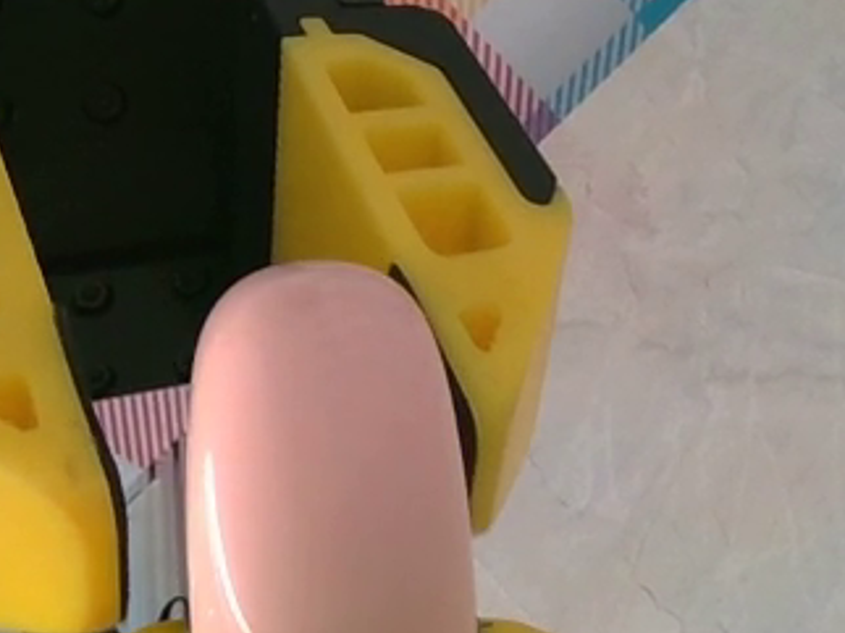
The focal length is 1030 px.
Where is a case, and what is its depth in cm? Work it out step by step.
Pixel: (329, 537)
Edge pixels: (186, 574), (472, 564)
Size in the image = sqrt((472 - 186)^2 + (574 - 564)^2) = 286 px
Actual size: about 1.9 cm
Depth = focal length * actual size / size in the image = 1030 * 1.9 / 286 = 6.8 cm
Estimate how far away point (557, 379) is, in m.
0.55
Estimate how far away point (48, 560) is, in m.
0.09
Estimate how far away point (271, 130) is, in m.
0.13
